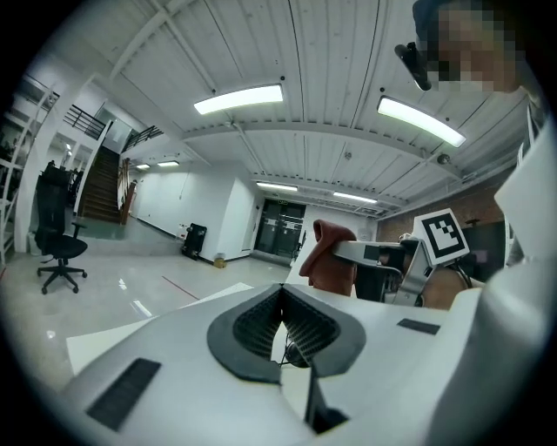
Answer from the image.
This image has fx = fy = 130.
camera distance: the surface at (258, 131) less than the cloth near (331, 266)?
no
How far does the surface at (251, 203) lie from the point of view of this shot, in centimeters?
Roughly 439.9 cm from the viewpoint.
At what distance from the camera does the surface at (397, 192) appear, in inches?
Somewhere near 113.3 in.
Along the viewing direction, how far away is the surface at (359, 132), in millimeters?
1566 mm, roughly.
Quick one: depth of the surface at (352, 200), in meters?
4.045 m.
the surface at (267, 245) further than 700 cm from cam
no
